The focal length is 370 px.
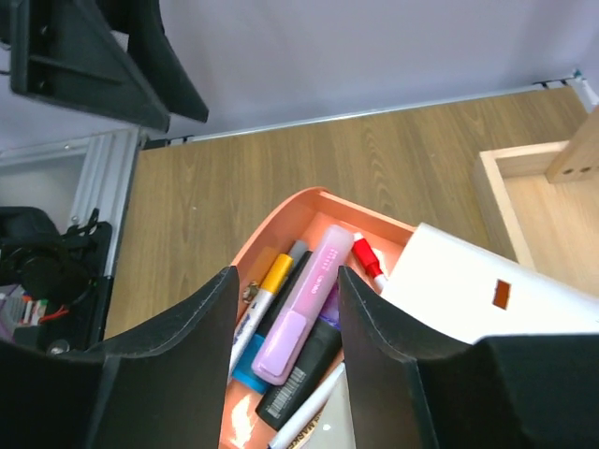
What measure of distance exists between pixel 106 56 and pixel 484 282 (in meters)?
0.255

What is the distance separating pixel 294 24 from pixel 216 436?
514 millimetres

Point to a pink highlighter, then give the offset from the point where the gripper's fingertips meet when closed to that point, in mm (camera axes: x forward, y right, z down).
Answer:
[304, 318], offset (93, 8, 41)

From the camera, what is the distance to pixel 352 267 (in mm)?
276

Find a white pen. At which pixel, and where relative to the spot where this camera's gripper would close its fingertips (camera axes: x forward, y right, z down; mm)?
[304,416], offset (75, 8, 97)

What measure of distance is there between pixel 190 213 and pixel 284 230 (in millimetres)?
325

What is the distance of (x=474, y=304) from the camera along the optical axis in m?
0.189

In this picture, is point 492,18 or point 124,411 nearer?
point 124,411

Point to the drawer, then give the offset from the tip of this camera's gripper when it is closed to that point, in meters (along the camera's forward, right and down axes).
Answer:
(281,210), offset (0.094, -0.008, -0.030)

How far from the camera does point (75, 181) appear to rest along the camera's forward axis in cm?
61.3

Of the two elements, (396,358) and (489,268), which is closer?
(396,358)

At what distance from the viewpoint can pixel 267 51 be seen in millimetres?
529

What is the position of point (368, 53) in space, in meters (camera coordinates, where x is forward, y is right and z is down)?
(0.542, 0.098, -0.256)

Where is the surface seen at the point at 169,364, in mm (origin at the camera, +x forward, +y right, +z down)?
(71, -26, 27)

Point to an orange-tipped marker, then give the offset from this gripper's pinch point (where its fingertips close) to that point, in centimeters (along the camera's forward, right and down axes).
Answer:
(267, 290), offset (11.0, -1.8, 2.5)

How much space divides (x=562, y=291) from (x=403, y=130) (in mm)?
407

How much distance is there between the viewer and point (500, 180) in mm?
441

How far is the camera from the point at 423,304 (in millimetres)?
188

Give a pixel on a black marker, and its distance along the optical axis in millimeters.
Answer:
[299,388], 233 millimeters

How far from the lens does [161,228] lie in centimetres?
54.2

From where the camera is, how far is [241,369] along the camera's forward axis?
0.244 meters

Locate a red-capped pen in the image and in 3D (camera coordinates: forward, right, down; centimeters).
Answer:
(368, 260), at (26.8, 4.8, 2.5)

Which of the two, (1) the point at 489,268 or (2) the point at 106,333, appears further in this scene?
(2) the point at 106,333
